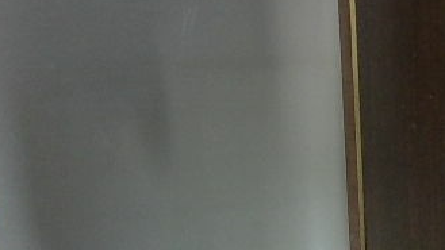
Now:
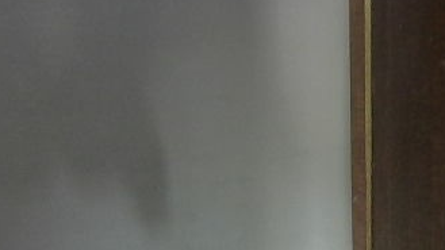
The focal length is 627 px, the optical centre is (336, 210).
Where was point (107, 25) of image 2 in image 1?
[143, 103]
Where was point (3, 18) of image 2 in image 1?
[62, 102]
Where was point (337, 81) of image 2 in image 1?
[333, 138]
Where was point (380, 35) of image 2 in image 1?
[366, 102]
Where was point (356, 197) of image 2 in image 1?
[352, 236]
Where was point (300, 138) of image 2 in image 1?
[303, 187]
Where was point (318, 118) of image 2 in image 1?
[318, 169]
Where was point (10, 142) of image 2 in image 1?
[67, 199]
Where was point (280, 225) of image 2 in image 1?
out of view
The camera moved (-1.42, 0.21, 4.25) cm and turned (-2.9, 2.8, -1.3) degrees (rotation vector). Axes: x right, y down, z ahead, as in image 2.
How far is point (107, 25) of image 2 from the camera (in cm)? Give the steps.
Same point in image 1: (143, 103)
Lens distortion: small
With the camera's turn undone = (143, 103) rotated by (2.9, -2.8, 1.3) degrees = (110, 63)
Shift in y = 63 - 25 = 38 px
Pixels from centre = 63 - 210 = -147 px
Depth = (focal length * move down - pixels from centre * move ahead) / shift = (627 * 0.21 - (-147) * 4.25) / 38 = (131.67 - (-624.75)) / 38 = 756.42 / 38 = 19.9 cm
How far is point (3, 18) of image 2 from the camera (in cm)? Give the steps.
Same point in image 1: (62, 102)
Lens distortion: small
With the camera's turn undone = (62, 102) rotated by (2.9, -2.8, 1.3) degrees = (25, 59)
Shift in y = 59 - 18 = 41 px
Pixels from centre = 59 - 210 = -151 px
Depth = (focal length * move down - pixels from centre * move ahead) / shift = (627 * 0.21 - (-151) * 4.25) / 41 = (131.67 - (-641.75)) / 41 = 773.42 / 41 = 18.9 cm
